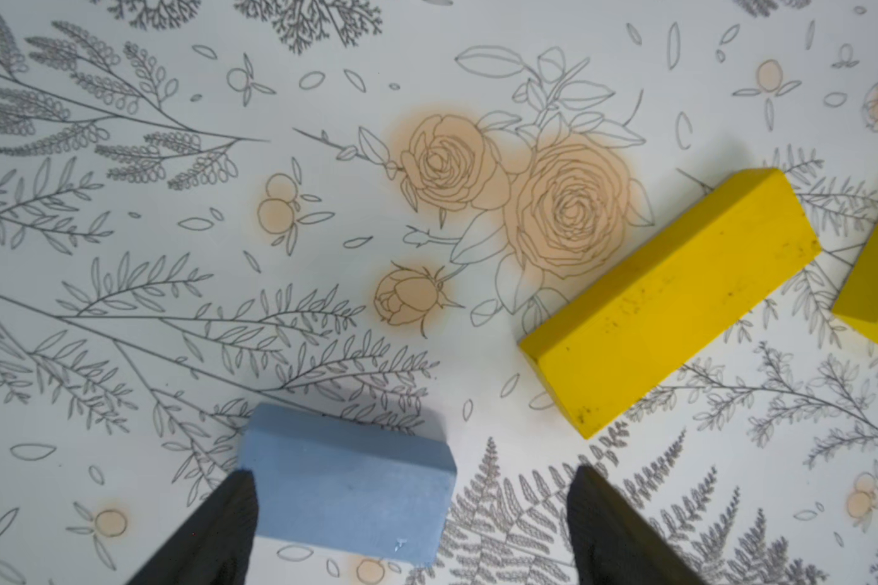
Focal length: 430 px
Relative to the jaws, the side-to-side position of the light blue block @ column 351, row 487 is 1.5 cm to the left.
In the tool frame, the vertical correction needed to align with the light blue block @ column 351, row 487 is 2.1 cm down.
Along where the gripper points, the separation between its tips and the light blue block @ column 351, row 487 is 1.5 cm.
